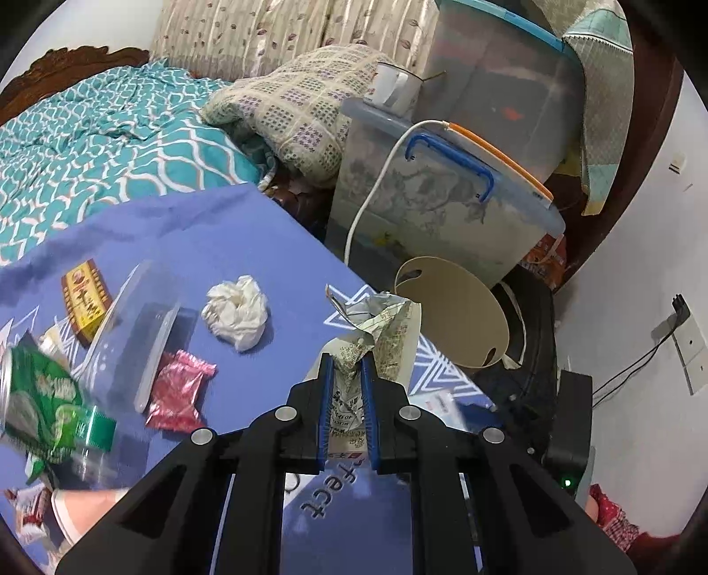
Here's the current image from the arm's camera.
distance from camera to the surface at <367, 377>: 10.4cm.
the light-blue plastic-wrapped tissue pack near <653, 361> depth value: Not in this picture.
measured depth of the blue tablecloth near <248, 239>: 35.0cm.
